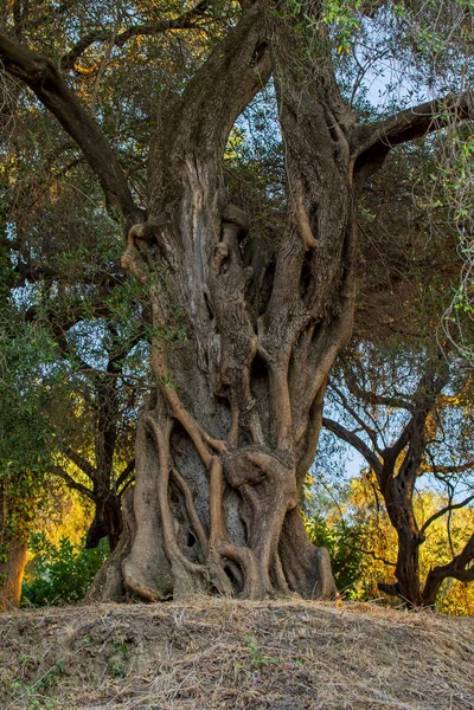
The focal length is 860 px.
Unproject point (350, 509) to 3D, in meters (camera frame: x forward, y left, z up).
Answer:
(17.73, -2.34, -3.19)

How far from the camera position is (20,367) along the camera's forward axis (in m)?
7.76

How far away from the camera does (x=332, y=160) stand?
30.2 feet

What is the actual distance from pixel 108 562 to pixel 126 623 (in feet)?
6.76

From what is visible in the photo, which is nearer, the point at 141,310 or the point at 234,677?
the point at 234,677

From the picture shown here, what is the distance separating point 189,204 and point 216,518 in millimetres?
3614

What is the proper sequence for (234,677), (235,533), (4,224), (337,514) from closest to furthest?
(234,677)
(235,533)
(4,224)
(337,514)

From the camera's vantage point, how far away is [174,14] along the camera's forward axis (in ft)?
39.5

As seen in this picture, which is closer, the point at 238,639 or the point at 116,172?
the point at 238,639

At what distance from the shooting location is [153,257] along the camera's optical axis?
365 inches

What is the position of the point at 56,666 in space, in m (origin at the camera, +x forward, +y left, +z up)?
(5.69, 1.20, -2.07)

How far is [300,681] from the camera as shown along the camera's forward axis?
5156 millimetres

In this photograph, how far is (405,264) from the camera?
11586 mm

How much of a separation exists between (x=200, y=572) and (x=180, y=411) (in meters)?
1.65

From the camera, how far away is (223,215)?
9625 millimetres

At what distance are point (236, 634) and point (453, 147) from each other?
12.5 ft

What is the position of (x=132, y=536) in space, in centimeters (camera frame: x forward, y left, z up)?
(799, 97, -169)

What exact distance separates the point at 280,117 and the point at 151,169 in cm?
164

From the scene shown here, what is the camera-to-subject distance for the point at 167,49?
1192 centimetres

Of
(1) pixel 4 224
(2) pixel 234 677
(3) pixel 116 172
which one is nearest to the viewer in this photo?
(2) pixel 234 677

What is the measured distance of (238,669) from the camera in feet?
17.3

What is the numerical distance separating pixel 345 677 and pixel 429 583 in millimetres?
10504
